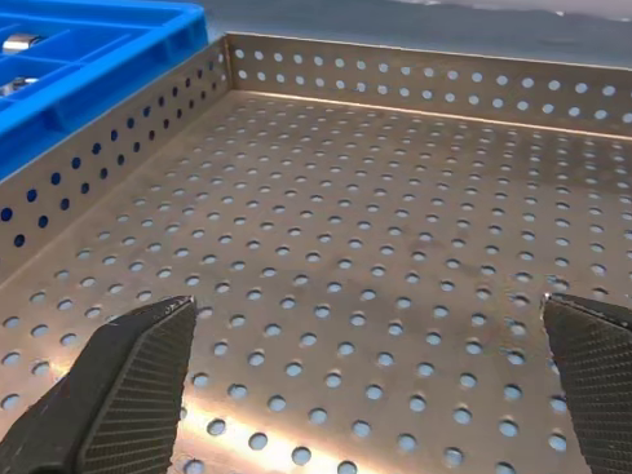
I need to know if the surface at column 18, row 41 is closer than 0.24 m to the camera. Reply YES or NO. NO
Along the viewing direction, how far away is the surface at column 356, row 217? Around 0.284 m.
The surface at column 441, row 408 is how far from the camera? Depth: 0.188 m.
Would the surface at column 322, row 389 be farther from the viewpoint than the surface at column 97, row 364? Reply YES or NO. YES
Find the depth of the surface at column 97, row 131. Its depth is about 0.295 m.
